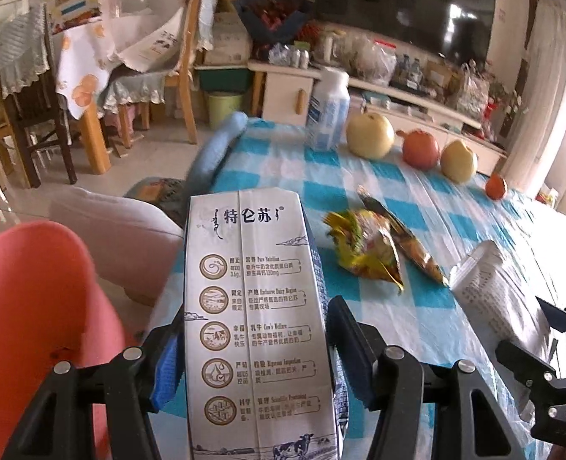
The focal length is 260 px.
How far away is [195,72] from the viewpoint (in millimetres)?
1220

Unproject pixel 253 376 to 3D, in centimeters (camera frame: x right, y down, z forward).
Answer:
(-1.0, 5.1, 8.0)

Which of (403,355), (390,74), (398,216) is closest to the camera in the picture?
(403,355)

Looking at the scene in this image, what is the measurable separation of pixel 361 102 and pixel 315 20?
592 millimetres

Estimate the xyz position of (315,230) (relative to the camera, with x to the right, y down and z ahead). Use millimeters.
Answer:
(33, 0, 266)

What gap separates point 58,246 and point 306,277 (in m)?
0.205

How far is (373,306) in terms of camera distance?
0.206 metres

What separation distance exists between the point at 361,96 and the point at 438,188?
1.101 meters

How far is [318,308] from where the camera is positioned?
3.81 inches

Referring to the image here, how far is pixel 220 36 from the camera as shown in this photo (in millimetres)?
1131

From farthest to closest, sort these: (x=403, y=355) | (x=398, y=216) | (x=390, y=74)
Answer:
(x=390, y=74) > (x=398, y=216) > (x=403, y=355)

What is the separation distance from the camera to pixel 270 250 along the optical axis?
0.354 ft

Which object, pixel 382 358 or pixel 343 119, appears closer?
pixel 382 358

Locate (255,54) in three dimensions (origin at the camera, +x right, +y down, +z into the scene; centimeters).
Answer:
(-13.0, -96.1, 118.0)

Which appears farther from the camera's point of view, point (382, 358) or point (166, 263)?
point (166, 263)

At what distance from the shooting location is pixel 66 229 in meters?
0.149

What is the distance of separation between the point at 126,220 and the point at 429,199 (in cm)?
40.9

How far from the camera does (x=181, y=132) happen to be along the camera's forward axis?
1.433 metres

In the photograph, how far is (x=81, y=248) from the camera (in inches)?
5.53

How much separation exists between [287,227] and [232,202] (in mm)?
28

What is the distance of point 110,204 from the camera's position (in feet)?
0.766

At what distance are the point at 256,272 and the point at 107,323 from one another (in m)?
0.121

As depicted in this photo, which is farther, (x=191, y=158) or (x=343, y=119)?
(x=191, y=158)
